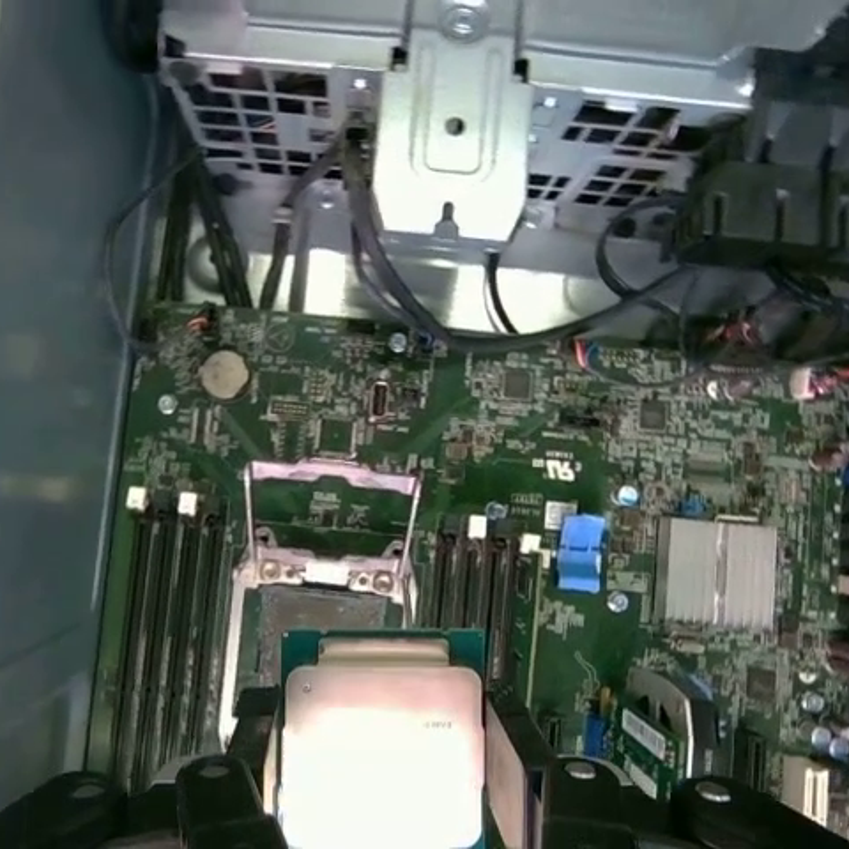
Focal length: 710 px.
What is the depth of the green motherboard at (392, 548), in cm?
29.5
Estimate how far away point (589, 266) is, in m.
0.32
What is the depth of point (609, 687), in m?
0.28
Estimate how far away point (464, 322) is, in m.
0.31
